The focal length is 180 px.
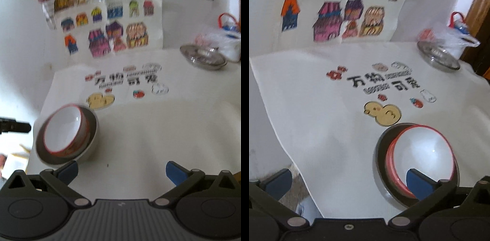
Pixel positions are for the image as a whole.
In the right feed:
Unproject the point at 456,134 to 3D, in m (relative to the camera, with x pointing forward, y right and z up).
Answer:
(0.346, 0.186, -0.028)

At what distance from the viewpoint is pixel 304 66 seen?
0.346 meters

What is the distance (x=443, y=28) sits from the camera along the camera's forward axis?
0.551 meters

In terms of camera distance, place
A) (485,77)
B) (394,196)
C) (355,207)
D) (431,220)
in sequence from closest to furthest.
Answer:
(431,220), (394,196), (355,207), (485,77)

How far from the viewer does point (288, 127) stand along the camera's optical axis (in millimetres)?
243

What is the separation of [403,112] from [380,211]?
0.194 metres

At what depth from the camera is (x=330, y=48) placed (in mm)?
418

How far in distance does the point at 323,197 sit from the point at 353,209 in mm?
39

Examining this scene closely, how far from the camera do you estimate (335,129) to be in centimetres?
26.6

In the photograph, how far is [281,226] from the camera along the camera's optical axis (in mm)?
51

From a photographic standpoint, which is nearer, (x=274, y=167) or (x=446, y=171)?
(x=446, y=171)

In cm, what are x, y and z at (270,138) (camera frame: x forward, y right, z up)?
(56.4, -35.2, -6.2)

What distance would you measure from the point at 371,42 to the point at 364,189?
44.1 centimetres

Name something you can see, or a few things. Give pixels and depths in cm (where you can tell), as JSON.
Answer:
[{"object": "plastic bag", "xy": [459, 37], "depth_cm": 52.2}, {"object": "glass dish", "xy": [437, 55]}, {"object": "larger dark bowl", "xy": [380, 154], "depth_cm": 20.1}]

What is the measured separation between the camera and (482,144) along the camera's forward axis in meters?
0.356

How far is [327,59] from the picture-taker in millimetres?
383

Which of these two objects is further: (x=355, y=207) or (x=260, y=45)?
(x=260, y=45)

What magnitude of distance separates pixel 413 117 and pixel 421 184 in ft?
0.764
